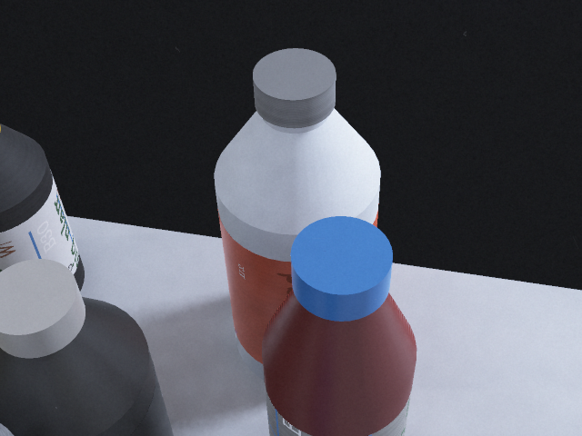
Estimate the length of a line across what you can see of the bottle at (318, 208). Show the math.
Actual size ≈ 6.5 cm
Opposite edges: (219, 222), (379, 200)
Size in pixels = √((379 − 219)² + (222 − 200)²) = 162 px
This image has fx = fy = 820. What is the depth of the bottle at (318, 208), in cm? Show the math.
Depth = focal length × actual size / size in pixels = 820 × 6.5 / 162 = 32.9 cm
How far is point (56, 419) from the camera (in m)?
0.268
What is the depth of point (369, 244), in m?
0.243
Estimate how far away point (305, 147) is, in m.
0.301
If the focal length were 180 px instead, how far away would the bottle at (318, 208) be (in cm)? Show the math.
Depth = focal length × actual size / size in pixels = 180 × 6.5 / 162 = 7.2 cm
